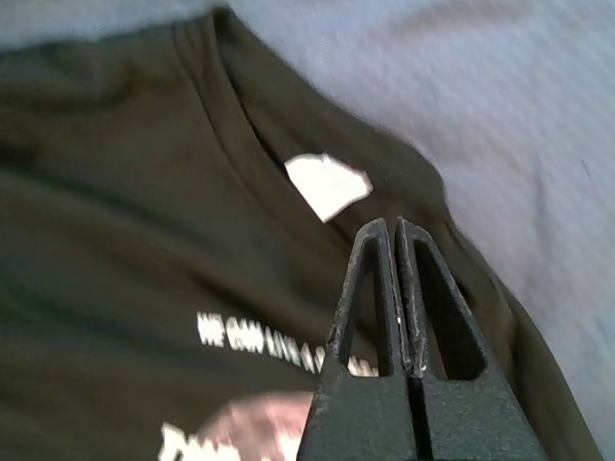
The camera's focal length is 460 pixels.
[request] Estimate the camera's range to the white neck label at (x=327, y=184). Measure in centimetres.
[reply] 21.4 cm
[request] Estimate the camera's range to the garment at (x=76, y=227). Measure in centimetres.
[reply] 20.6 cm
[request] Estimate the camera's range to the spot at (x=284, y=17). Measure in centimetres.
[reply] 21.5 cm
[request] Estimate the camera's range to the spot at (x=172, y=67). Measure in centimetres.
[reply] 21.4 cm
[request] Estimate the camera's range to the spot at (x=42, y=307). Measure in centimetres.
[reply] 20.7 cm
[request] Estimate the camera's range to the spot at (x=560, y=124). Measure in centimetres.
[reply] 21.4 cm
